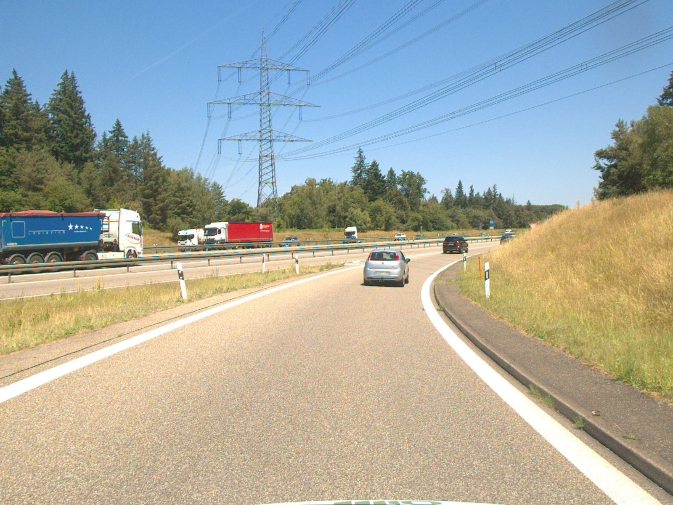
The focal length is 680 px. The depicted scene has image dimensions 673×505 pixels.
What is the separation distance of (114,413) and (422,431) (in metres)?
2.83

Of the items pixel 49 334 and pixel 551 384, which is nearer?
pixel 551 384

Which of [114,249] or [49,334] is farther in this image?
[114,249]

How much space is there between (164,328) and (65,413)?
21.2 feet

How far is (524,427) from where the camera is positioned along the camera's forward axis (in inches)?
245

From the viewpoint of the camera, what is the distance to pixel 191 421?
6.11 meters

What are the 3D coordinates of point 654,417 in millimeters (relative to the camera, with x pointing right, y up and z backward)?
(2869, -1419, -6068)

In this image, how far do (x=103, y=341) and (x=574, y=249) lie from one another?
17.5 metres

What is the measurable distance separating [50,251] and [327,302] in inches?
1088

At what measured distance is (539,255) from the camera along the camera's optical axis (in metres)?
30.9

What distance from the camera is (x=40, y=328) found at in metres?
12.5

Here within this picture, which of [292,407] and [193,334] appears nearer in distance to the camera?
[292,407]

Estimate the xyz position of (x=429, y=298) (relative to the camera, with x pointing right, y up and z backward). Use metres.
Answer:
(3.14, -1.49, -22.92)

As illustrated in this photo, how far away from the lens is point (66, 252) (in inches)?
1689

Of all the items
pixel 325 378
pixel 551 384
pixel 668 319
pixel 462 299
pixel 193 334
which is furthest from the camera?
pixel 462 299

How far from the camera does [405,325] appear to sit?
48.7 feet

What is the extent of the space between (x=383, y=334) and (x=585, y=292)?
20.0 ft

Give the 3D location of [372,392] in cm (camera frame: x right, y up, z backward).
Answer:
(41, -149, -758)

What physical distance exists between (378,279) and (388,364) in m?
16.8

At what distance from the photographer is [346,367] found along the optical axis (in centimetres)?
927

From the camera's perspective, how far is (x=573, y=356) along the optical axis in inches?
376

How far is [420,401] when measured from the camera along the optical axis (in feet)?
23.7

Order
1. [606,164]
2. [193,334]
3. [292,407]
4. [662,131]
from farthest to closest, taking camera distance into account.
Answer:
[606,164] > [662,131] > [193,334] > [292,407]
